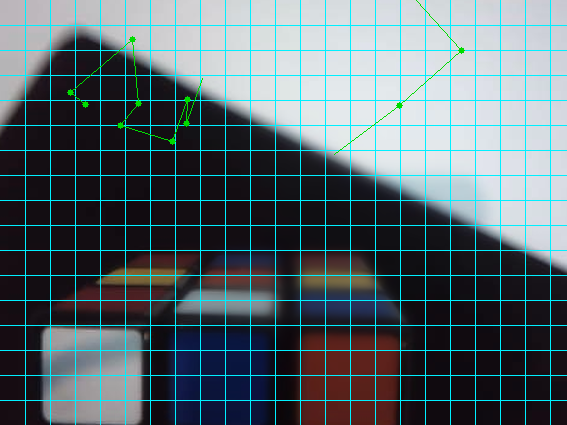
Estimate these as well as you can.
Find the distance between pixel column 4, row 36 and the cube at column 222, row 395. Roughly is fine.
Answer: Straight-line distance, pixel column 4, row 36 to the cube at column 222, row 395: 32 centimeters.
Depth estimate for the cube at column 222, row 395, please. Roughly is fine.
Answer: The estimated depth of the cube at column 222, row 395 from the camera is 8 centimeters.
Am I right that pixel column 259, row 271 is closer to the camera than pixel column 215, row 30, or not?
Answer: Yes.
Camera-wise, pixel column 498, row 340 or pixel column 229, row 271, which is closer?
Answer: Comparing pixel column 498, row 340 and pixel column 229, row 271, the smaller distance from the camera belongs to pixel column 229, row 271.
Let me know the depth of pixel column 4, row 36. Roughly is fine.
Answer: The distance between the camera and pixel column 4, row 36 comes out to 33 centimeters.
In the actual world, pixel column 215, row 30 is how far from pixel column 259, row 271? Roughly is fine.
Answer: The distance separating pixel column 215, row 30 and pixel column 259, row 271 is roughly 23 centimeters.
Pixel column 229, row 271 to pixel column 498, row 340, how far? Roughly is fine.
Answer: As the crow flies, pixel column 229, row 271 to pixel column 498, row 340 is 18 centimeters.
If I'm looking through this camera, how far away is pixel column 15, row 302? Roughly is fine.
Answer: The camera is separated from pixel column 15, row 302 by 29 centimeters.
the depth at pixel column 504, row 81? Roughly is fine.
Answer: The camera sees pixel column 504, row 81 at a depth of 29 centimeters.
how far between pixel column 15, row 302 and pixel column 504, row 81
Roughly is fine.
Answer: Straight-line distance, pixel column 15, row 302 to pixel column 504, row 81: 28 centimeters.
